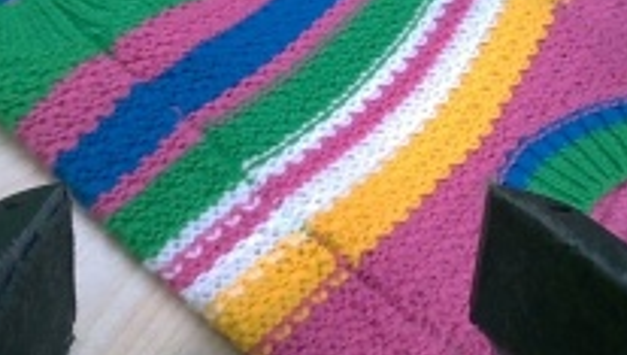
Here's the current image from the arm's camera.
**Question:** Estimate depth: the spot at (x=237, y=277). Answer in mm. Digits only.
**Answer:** 147

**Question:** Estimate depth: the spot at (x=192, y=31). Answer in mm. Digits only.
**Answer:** 173

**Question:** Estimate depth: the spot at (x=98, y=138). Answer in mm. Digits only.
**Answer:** 153

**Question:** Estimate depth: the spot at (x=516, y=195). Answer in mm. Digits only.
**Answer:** 96

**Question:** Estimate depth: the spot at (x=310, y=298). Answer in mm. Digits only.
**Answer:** 148

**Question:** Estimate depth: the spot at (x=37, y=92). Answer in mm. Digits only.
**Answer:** 154

